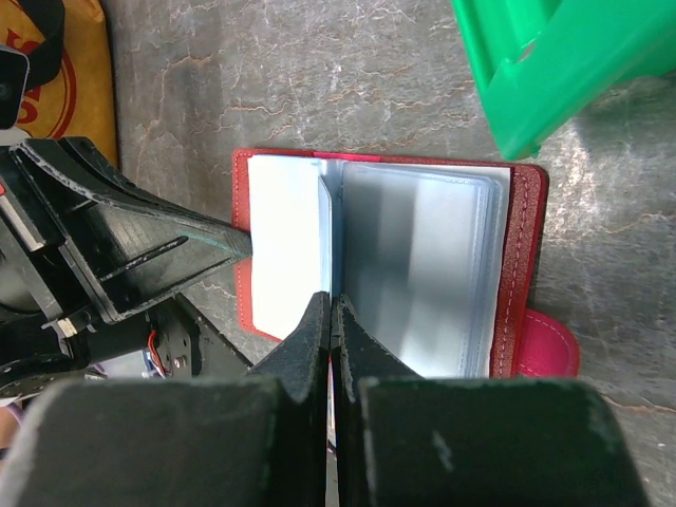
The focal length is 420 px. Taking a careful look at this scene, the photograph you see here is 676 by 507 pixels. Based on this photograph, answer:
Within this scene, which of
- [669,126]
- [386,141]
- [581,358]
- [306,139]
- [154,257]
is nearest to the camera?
[669,126]

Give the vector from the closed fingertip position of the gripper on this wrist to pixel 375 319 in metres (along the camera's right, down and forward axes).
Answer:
(0.018, 0.009, 0.019)

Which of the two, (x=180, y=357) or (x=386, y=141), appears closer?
(x=386, y=141)

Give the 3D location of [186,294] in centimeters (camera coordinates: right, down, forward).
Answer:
(-12.3, 3.2, 33.8)

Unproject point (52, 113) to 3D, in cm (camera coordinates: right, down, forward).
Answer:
(-24.3, -12.1, 35.0)

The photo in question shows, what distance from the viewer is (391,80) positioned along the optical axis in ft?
0.488

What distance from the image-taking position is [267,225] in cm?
21.1

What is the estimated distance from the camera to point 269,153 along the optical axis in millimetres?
214

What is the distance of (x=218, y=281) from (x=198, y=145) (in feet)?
0.306

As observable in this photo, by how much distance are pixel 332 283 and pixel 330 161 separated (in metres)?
0.050

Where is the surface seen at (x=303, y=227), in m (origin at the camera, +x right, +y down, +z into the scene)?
(-0.015, -0.013, 0.191)

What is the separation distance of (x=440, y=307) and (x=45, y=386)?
0.319 m

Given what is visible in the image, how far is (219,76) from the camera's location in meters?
0.239

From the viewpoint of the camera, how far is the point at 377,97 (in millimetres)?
155

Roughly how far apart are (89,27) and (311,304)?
35.9 cm

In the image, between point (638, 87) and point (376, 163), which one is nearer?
point (638, 87)

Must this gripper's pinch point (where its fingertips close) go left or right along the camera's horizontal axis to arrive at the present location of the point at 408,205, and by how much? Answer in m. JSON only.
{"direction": "right", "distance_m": 0.027}

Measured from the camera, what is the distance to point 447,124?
13.5 cm

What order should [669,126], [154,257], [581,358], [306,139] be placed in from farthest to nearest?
[154,257] → [306,139] → [581,358] → [669,126]

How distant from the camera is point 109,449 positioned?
31 mm

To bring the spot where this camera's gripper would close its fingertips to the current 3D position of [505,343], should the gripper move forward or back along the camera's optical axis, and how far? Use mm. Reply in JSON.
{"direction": "back", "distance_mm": 20}

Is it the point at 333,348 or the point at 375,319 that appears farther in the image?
the point at 375,319

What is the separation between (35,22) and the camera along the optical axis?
0.314 m

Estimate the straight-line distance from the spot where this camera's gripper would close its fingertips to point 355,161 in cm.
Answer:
5.8

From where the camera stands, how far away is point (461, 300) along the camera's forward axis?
13.7 cm

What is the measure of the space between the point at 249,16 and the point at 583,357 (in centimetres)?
20.8

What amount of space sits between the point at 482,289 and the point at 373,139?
7.0cm
